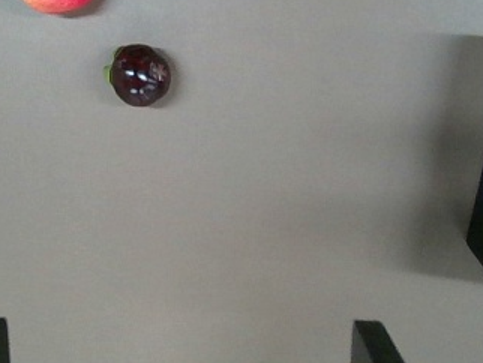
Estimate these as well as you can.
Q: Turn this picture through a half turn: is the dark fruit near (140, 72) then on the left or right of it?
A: right
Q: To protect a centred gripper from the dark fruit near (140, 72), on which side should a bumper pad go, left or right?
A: left
